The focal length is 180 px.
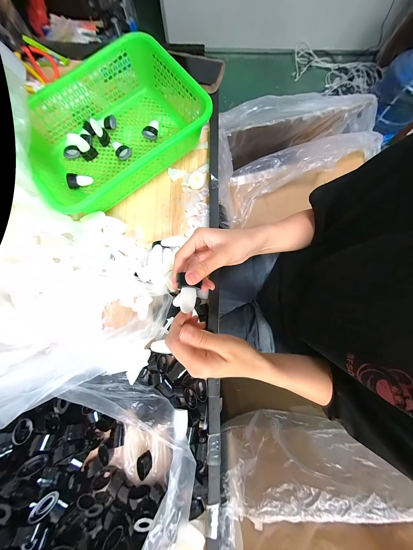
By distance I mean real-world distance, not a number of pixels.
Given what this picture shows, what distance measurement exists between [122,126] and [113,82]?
0.09 m

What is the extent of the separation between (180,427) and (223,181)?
52.8cm

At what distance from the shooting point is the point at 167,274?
34.5cm

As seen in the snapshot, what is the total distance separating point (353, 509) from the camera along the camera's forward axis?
0.35 metres

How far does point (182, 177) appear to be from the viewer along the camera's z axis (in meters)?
0.42

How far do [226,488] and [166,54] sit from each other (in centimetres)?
88.4

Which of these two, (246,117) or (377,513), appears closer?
(377,513)

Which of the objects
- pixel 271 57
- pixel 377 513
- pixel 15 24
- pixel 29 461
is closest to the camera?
pixel 29 461

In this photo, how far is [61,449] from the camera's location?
0.922 feet

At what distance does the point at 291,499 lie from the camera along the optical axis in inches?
14.04

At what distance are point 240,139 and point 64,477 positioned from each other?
872mm

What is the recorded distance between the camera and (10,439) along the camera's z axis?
26.9 centimetres

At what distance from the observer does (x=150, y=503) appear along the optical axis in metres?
0.28

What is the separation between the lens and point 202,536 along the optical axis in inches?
11.33

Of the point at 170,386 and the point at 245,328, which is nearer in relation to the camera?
the point at 170,386

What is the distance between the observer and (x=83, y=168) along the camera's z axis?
428mm

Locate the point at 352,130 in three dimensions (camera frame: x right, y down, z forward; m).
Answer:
(0.525, -0.520, 0.651)

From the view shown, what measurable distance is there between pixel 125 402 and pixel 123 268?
0.23m

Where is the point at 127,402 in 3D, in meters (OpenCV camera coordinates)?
(-0.126, 0.202, 0.288)

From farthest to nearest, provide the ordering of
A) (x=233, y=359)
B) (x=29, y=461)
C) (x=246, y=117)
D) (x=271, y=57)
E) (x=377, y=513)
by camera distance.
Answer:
(x=271, y=57)
(x=246, y=117)
(x=377, y=513)
(x=29, y=461)
(x=233, y=359)

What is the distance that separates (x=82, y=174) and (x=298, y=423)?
892 millimetres

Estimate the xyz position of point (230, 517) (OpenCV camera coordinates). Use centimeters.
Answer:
(4.3, 44.7, 33.4)

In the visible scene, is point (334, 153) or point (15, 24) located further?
point (15, 24)
